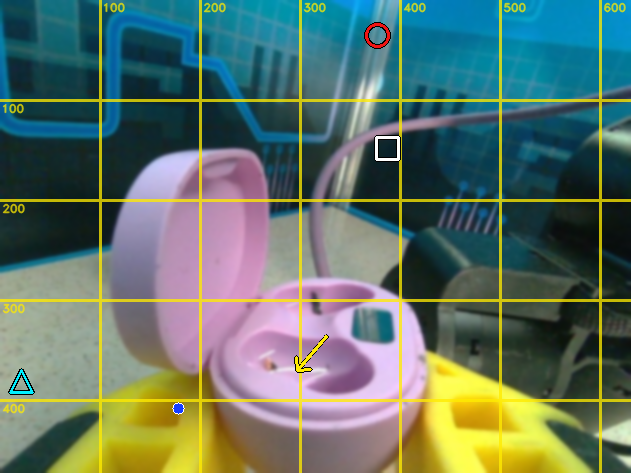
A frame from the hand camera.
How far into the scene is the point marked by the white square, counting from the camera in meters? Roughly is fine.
Approximately 0.87 metres.
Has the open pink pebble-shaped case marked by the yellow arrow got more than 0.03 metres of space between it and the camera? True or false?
true
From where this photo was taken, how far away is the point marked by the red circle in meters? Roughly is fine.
About 0.81 metres from the camera.
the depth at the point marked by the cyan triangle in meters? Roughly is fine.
0.30 metres from the camera.
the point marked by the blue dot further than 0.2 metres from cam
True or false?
false
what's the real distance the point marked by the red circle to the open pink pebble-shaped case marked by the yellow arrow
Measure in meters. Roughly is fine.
My estimate is 0.88 metres.
